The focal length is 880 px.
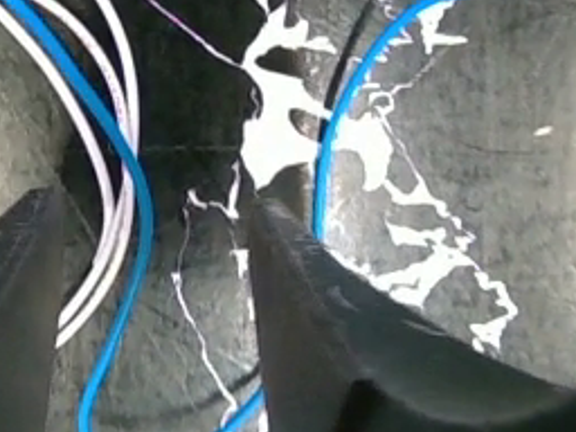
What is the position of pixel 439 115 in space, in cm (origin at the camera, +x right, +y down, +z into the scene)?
(2.7, -1.9, 16.5)

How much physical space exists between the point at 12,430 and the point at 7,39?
79mm

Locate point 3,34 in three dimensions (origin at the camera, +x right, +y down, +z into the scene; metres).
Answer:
(-0.050, -0.032, 0.149)

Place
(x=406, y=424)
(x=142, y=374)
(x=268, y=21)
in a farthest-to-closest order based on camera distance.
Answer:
(x=142, y=374)
(x=268, y=21)
(x=406, y=424)

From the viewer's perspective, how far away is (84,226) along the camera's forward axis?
16.3 centimetres

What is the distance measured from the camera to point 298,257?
114mm

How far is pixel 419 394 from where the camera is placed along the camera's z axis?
6.9 cm

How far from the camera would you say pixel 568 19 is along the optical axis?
6.36 inches

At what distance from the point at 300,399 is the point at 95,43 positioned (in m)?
0.078

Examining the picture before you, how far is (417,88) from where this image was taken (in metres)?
0.162

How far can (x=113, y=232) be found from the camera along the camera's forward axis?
164mm

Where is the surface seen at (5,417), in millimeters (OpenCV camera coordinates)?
(-29, 21, 91)

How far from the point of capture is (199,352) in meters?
0.176

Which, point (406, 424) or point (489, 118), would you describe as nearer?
point (406, 424)

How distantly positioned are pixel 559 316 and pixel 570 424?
0.466ft

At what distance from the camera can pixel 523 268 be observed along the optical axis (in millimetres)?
178

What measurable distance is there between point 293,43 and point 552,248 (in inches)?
2.54

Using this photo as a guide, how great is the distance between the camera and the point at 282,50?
0.513 feet

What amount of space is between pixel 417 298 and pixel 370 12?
5.7 centimetres

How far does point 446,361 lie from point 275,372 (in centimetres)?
4.5

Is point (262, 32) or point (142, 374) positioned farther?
point (142, 374)

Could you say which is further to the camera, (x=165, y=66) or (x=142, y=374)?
(x=142, y=374)

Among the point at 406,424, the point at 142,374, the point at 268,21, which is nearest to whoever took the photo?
the point at 406,424
